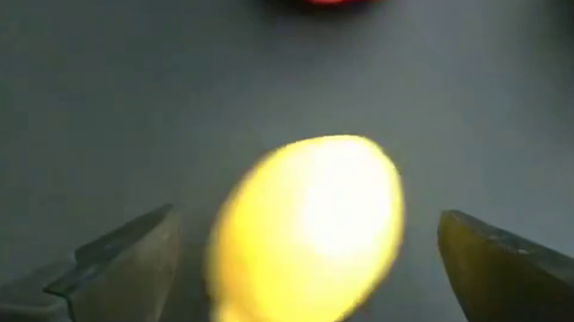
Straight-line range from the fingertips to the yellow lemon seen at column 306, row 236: 0.006 m.
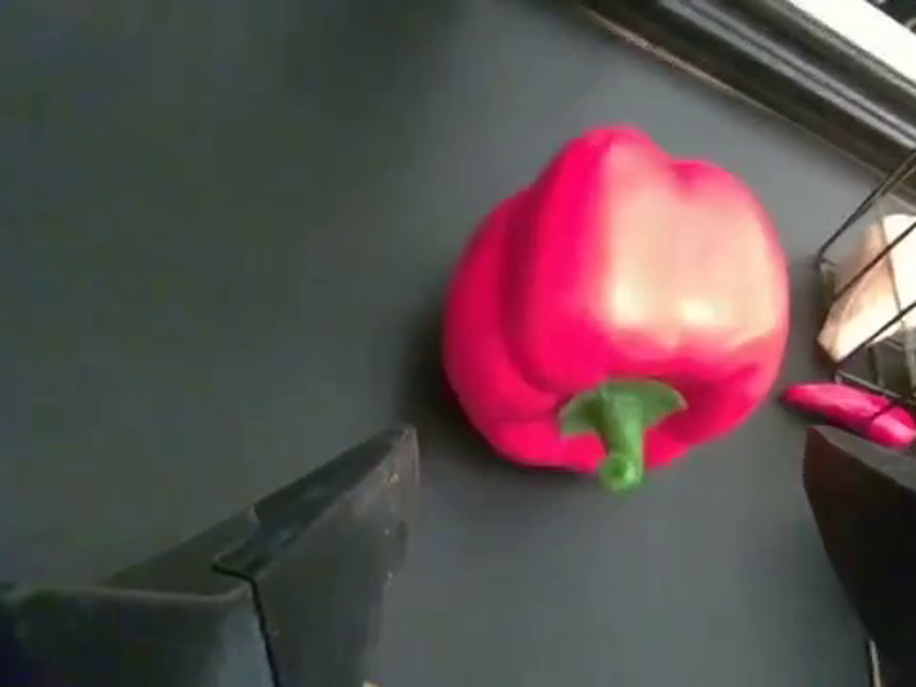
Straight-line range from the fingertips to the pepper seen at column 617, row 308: 0.027 m.
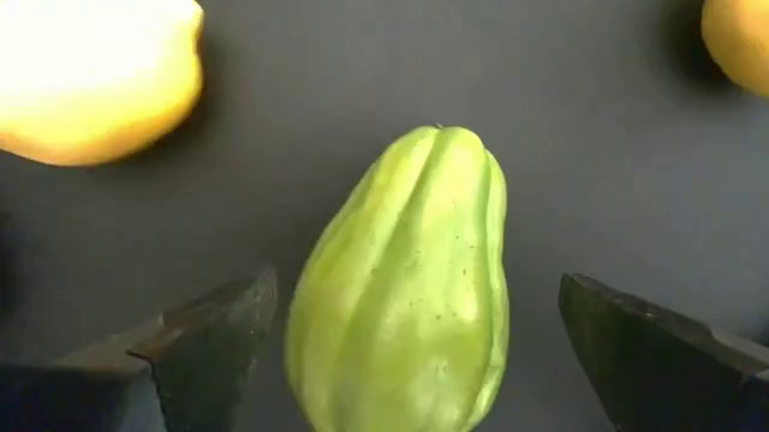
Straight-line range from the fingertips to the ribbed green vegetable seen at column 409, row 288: 0.012 m.
